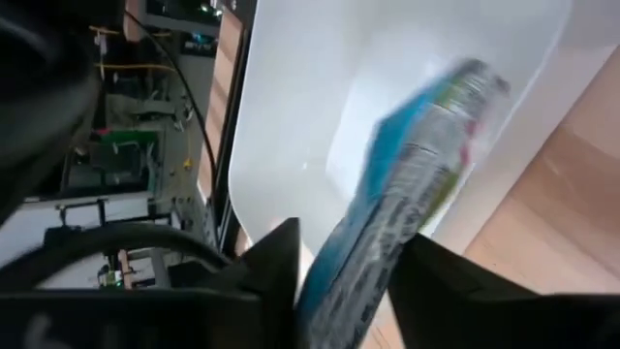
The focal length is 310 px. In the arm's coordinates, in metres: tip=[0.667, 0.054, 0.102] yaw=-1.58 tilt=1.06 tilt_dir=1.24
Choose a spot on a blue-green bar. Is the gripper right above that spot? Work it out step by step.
Blue-green bar: pixel (407, 184)
Going straight down, the gripper lands at: (485, 209)
Error right in the image ≈ 0.033 m (measured in the arm's xy plane; from this camera angle, the point appears left of the landing spot)
Error up in the image ≈ 0.019 m
Image right, in the arm's axes = (cos(yaw), sin(yaw)) = (cos(-1.58), sin(-1.58)) = (-0.009, -1.000)
Image up, in the arm's axes = (-sin(yaw), cos(yaw)) = (1.000, -0.009)
Move = error right × image right + error up × image up = 0.033 × (-0.009, -1.000) + 0.019 × (1.000, -0.009) = (0.019, -0.033) m
Target = tip + move = (0.667, 0.054) + (0.019, -0.033) = (0.686, 0.021) m
Distance to move = √(0.019² + (-0.033)²) = 0.038 m
Lined up (within 0.02 m)? 0.038 ≥ 0.02, so no
